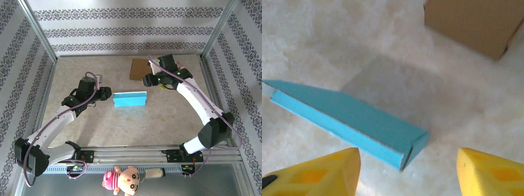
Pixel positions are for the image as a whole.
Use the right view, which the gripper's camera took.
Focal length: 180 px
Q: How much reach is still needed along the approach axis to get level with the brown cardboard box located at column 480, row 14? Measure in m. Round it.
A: 0.23 m
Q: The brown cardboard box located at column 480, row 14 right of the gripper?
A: Yes
